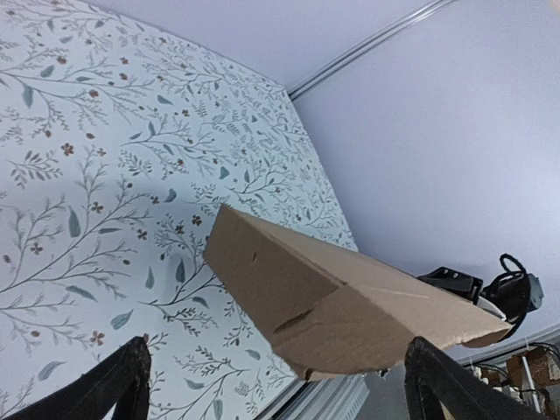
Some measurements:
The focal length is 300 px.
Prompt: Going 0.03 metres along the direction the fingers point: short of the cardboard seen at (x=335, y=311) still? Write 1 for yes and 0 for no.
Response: 1

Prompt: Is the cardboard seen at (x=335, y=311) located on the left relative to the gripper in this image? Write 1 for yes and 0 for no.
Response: 0

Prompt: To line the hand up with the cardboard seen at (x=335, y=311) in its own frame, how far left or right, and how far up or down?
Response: right 0.030 metres / down 0.027 metres

